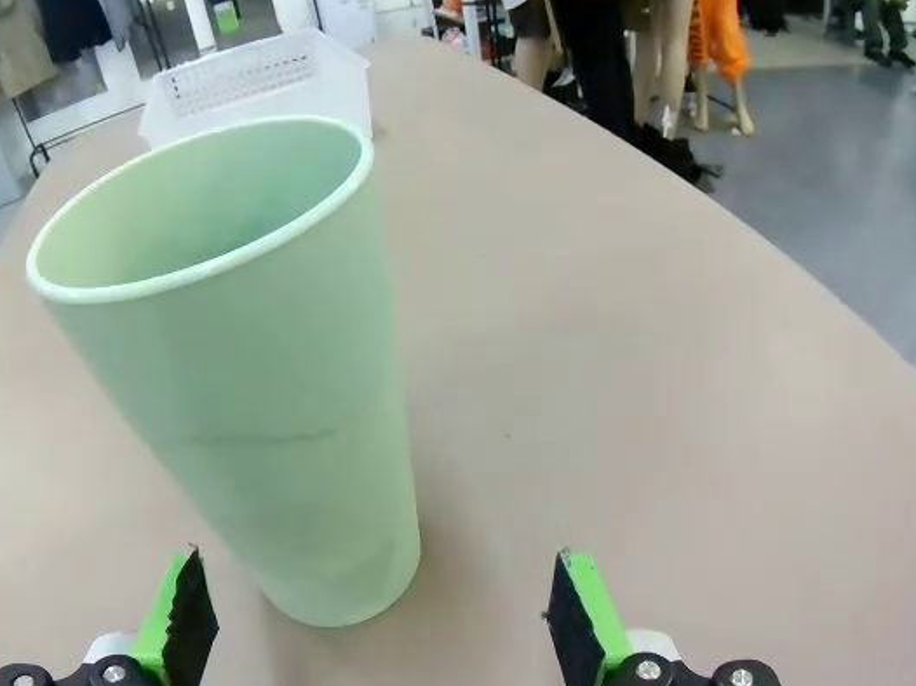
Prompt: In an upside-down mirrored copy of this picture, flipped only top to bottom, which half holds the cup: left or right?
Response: left

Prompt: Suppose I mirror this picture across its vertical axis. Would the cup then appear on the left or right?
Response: right

